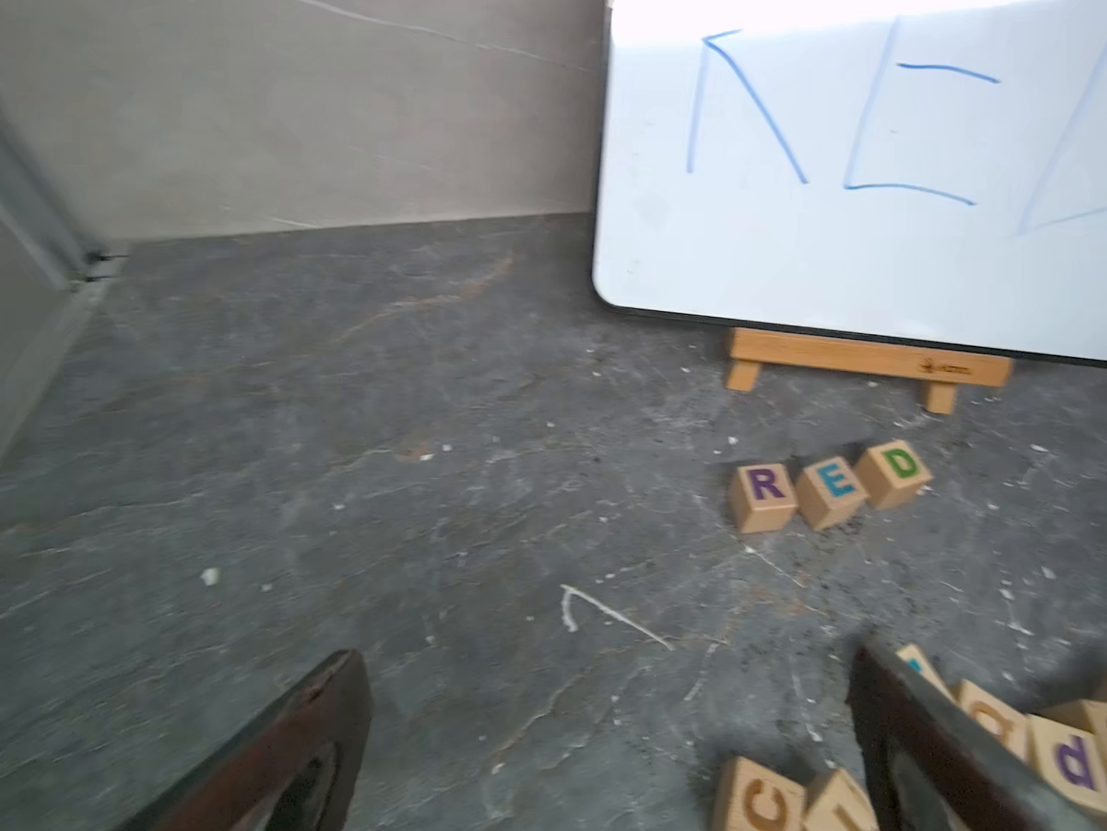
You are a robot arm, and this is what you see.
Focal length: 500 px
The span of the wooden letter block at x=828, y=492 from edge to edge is 37 mm.
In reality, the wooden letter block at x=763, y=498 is 40 mm wide.
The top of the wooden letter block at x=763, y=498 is 29 mm above the floor.
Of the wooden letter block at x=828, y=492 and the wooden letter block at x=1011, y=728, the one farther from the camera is the wooden letter block at x=828, y=492.
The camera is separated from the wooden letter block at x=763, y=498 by 304 mm.
